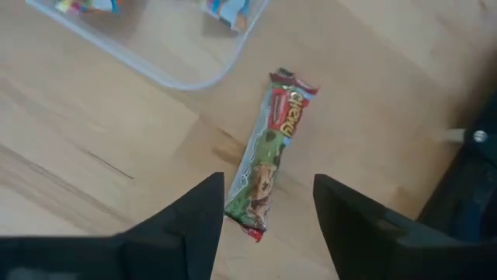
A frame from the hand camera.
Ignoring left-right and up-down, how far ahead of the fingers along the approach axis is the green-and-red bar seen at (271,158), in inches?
about 2.3 in
